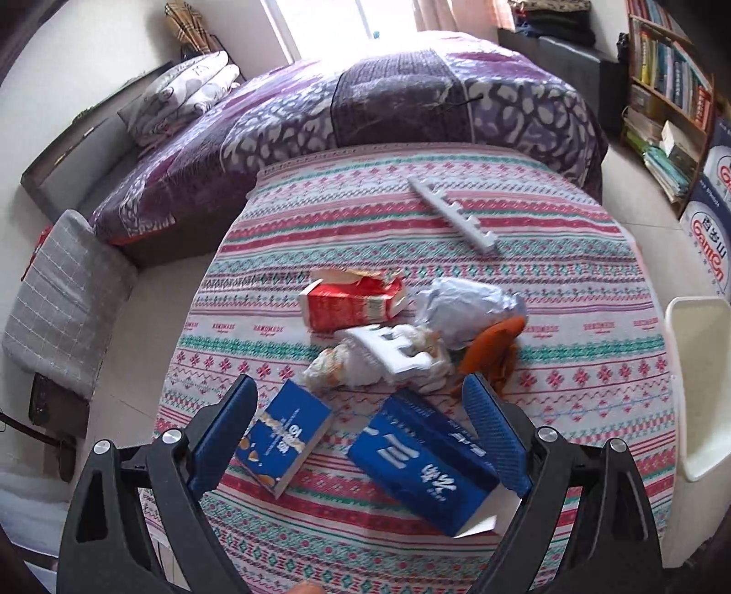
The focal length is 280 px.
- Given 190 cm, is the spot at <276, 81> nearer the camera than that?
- Yes
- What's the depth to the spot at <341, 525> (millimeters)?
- Approximately 182 mm
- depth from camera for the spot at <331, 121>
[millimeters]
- Approximately 465 mm
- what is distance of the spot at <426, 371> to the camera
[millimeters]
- Approximately 149 mm
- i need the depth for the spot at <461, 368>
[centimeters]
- Approximately 20.5 cm
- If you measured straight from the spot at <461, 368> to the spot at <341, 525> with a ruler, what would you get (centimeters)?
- Approximately 16.7 cm
